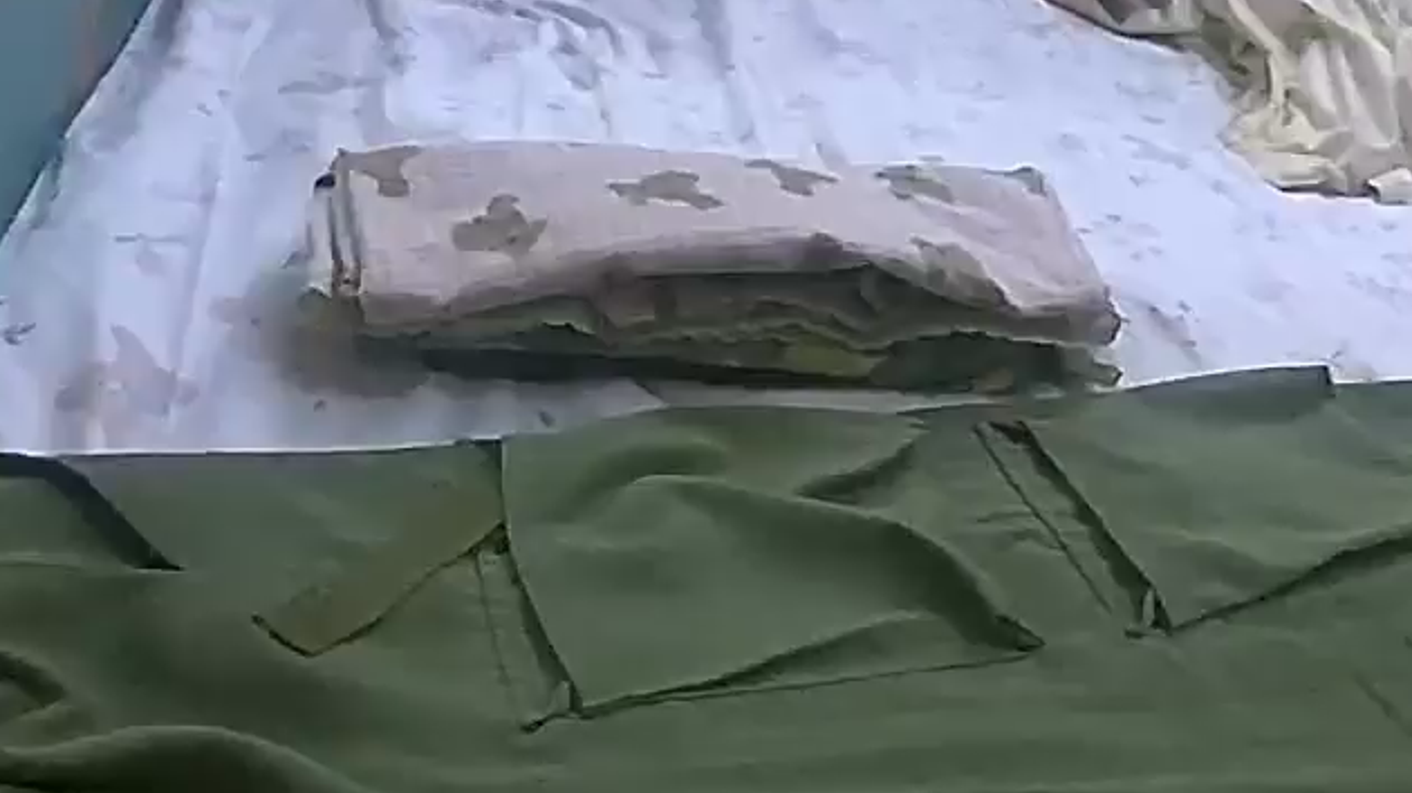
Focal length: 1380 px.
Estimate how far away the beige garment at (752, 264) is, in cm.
60.4
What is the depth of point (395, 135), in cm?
79.8
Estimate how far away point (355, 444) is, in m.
0.53
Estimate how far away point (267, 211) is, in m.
0.67
